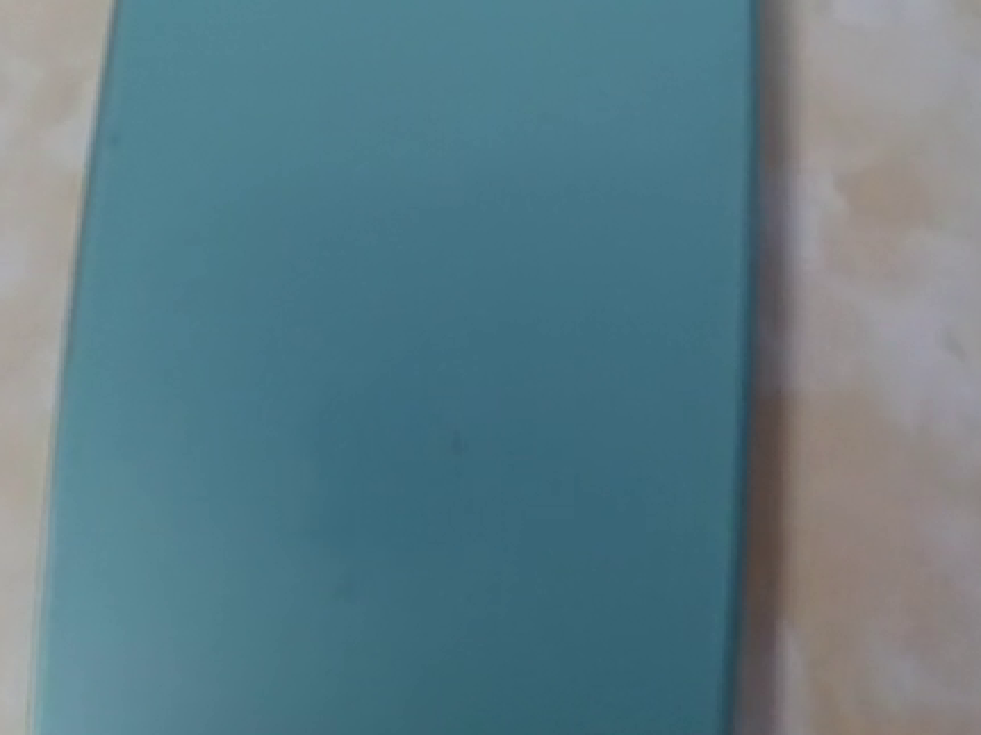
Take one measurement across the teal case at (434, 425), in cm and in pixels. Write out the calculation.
Actual span ~ 7.4 cm
Endpoints: (63, 407), (742, 441)
Apparent span = sqrt((742 - 63)**2 + (441 - 407)**2) = 680 px
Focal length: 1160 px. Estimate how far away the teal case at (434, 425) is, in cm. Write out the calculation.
Distance from the camera = focal length * actual span / apparent span = 1160 * 7.4 / 680 = 12.6 cm
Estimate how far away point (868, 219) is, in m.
0.12
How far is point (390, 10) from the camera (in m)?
0.13
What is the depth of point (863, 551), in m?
0.12
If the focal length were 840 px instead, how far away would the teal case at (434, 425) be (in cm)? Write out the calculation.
Distance from the camera = focal length * actual span / apparent span = 840 * 7.4 / 680 = 9.1 cm
